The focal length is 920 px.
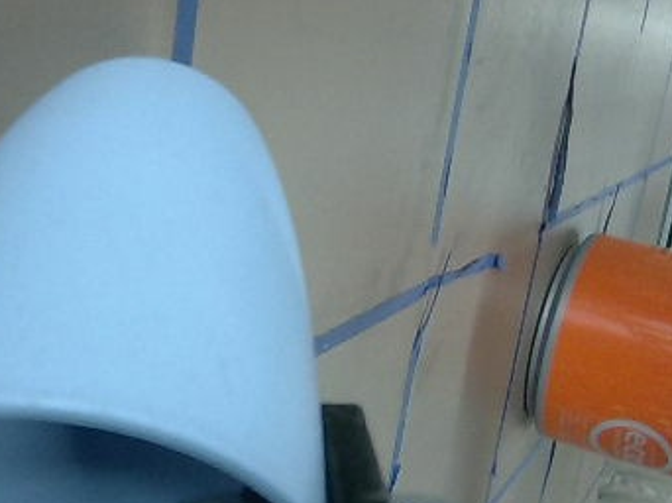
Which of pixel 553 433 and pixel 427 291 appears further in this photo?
pixel 553 433

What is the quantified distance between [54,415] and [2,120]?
0.112 metres

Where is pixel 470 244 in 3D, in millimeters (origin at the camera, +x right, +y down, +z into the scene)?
(78, -4, 550)

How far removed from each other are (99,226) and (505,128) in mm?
450

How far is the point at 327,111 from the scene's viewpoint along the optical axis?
0.343 meters

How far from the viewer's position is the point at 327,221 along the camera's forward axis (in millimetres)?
367

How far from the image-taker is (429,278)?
498 mm

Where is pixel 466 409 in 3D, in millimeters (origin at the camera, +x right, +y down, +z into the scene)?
(88, 108, 642)

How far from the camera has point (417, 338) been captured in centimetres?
50.7

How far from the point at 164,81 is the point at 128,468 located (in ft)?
0.257

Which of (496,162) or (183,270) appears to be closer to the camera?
(183,270)

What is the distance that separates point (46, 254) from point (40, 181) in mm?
22

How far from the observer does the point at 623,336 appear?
0.736m

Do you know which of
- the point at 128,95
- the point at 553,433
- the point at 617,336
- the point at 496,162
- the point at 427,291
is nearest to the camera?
the point at 128,95

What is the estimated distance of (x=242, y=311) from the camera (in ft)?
0.458

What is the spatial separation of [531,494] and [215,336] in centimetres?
87.3

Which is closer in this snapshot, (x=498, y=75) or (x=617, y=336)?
(x=498, y=75)

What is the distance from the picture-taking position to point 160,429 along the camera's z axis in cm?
11.2

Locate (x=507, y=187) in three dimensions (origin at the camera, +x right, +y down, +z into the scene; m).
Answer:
(0.107, -0.040, 0.592)

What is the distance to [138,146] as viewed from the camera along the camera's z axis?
158 mm

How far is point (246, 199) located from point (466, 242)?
1.271 feet

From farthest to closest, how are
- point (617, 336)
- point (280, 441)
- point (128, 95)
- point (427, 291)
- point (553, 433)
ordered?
point (553, 433)
point (617, 336)
point (427, 291)
point (128, 95)
point (280, 441)

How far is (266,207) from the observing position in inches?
6.72
